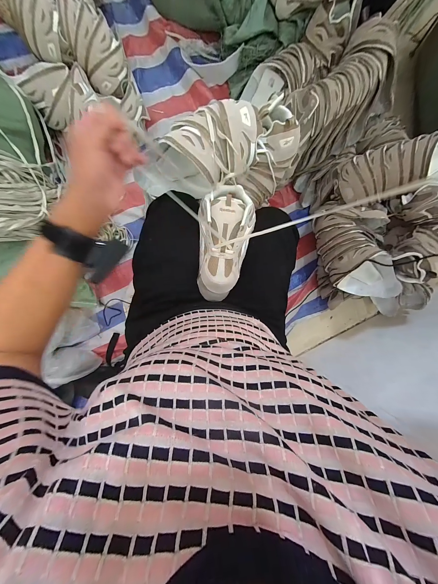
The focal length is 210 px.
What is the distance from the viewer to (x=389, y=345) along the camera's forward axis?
2.791 feet

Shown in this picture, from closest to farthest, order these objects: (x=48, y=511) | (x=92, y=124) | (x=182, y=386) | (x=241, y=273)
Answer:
(x=48, y=511) → (x=182, y=386) → (x=92, y=124) → (x=241, y=273)

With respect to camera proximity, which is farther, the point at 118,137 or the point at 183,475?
the point at 118,137

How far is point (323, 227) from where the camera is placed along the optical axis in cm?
73.2

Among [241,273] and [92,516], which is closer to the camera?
[92,516]

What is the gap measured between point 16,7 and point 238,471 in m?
1.074

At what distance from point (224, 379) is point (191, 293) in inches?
12.69

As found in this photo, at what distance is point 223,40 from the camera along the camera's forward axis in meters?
0.683

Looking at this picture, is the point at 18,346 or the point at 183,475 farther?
the point at 18,346

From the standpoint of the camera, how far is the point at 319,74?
0.644 meters

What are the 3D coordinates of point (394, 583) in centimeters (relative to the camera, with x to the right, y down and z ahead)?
(9.0, 15.0, 10.8)

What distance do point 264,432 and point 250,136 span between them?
495 millimetres

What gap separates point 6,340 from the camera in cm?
23.0

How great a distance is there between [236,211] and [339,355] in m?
0.782

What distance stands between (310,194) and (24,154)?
3.133 ft

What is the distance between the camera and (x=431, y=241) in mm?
597

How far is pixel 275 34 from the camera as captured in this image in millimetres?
653

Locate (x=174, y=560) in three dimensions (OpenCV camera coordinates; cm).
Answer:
(-2.2, 13.5, 10.5)

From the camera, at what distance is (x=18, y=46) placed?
675 millimetres

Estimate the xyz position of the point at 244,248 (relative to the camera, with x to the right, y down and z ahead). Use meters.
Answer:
(0.060, -0.104, 0.500)

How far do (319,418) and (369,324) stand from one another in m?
0.985

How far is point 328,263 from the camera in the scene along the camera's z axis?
2.548 feet

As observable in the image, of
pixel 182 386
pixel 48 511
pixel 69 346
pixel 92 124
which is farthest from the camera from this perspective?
pixel 69 346
